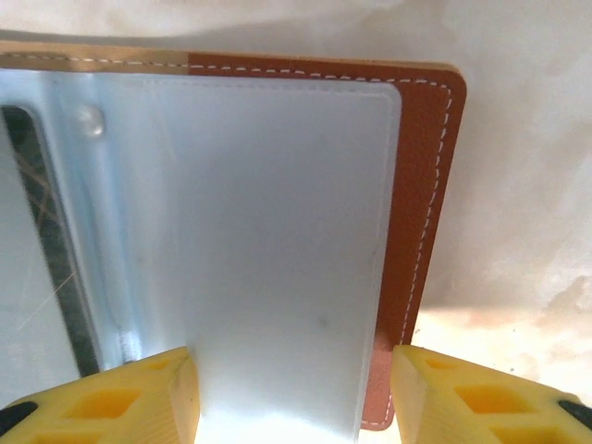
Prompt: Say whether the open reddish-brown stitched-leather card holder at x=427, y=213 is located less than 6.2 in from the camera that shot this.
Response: yes

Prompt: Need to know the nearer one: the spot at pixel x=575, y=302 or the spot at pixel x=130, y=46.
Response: The spot at pixel x=130, y=46.

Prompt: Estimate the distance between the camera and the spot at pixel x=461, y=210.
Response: That's 3.8 in.

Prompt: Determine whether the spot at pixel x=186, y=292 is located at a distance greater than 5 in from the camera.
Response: no

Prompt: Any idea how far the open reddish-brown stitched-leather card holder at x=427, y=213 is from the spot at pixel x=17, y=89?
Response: Estimated: 3.5 in.

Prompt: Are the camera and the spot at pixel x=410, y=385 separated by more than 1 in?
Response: yes

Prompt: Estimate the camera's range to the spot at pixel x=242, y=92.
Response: About 2.8 in.

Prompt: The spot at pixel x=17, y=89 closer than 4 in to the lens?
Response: yes

